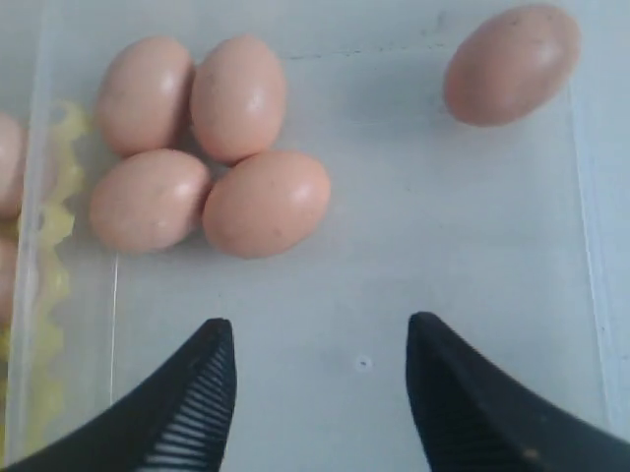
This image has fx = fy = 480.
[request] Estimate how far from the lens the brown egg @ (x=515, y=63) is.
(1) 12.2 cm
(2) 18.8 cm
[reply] 2
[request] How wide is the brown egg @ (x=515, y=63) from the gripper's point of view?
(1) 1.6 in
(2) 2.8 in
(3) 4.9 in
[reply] 1
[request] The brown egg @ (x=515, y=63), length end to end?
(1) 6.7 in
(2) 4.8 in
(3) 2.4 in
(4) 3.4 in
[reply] 3
